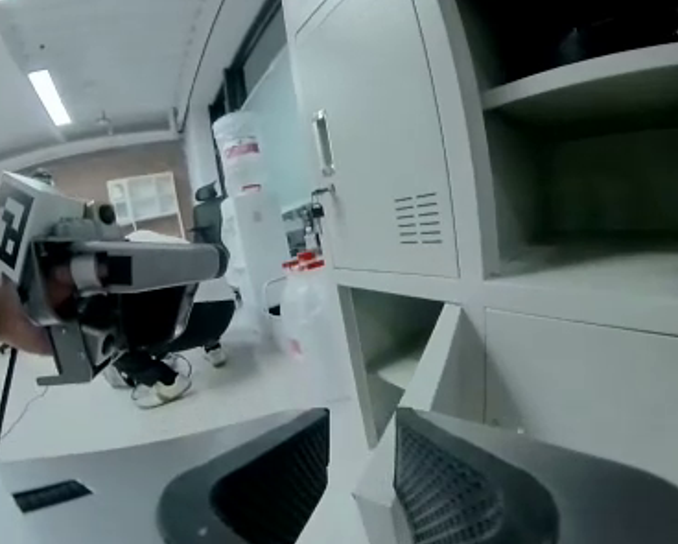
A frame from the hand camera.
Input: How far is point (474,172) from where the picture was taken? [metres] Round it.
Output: 0.25 metres
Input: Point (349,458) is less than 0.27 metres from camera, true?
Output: no
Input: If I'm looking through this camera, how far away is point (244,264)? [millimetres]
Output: 1525 millimetres
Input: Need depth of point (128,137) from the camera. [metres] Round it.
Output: 3.48 metres
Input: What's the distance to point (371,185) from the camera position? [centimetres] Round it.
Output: 38 centimetres
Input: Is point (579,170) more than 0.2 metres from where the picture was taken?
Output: yes
